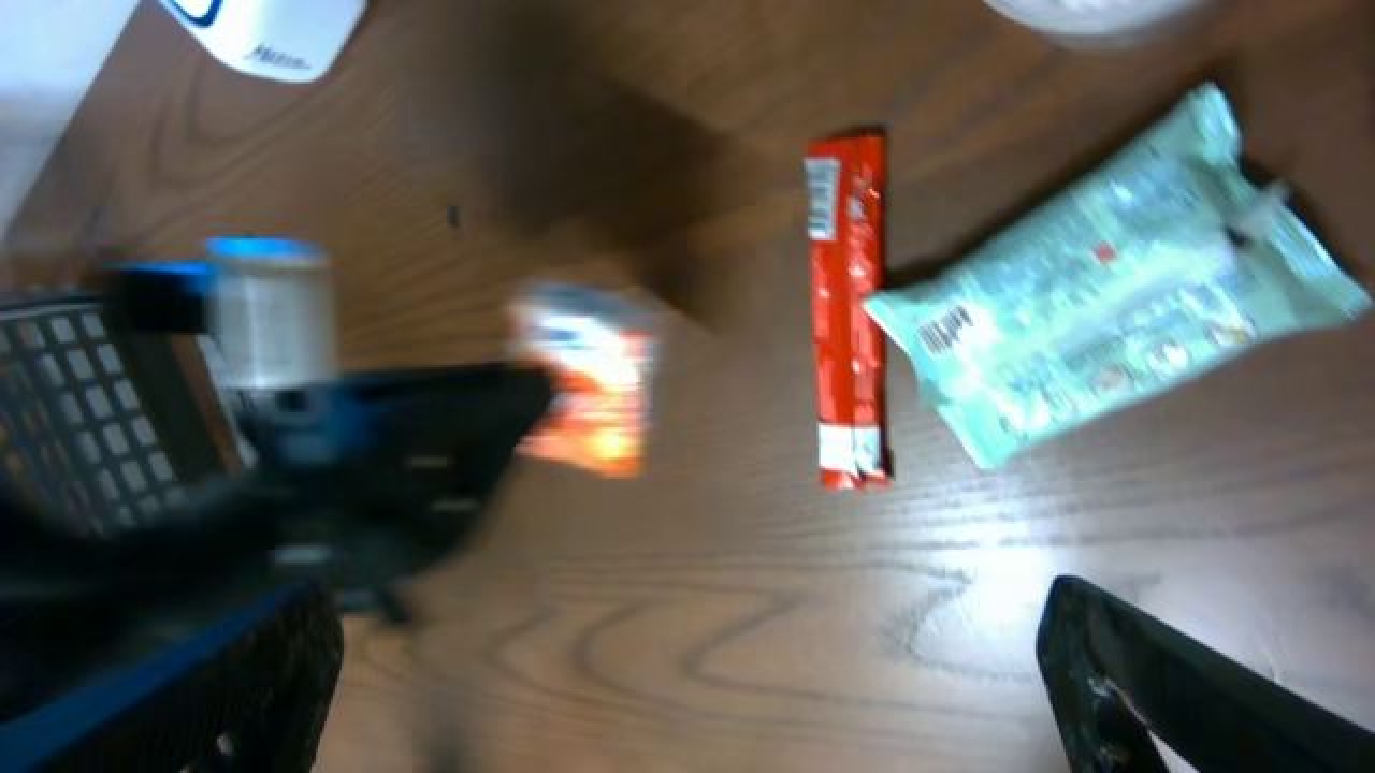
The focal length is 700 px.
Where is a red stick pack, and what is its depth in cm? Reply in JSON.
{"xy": [847, 157], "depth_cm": 28.2}
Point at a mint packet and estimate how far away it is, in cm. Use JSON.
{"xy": [1163, 269], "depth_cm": 22.3}
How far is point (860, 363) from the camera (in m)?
0.302
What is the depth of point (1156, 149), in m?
0.217
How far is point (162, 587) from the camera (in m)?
0.204
